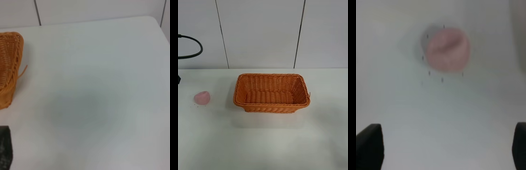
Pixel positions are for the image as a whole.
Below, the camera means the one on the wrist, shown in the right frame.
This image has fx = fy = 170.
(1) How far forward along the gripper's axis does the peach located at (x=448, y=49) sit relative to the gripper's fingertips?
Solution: roughly 19.3 centimeters
